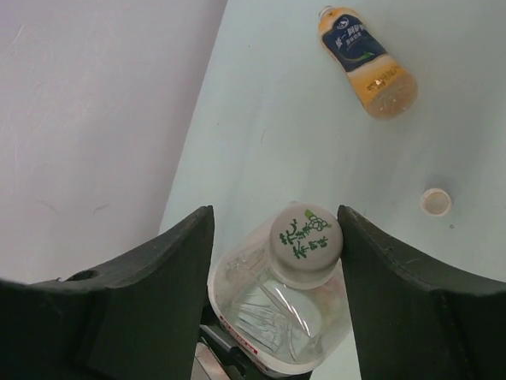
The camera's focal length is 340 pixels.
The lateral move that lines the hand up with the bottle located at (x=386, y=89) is thirteen centimetres right.
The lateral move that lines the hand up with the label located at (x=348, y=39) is ten centimetres right.
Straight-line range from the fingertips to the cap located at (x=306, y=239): two centimetres.
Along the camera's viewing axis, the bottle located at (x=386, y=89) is thirty-nine centimetres out.
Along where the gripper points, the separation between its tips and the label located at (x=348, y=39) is thirty-four centimetres.
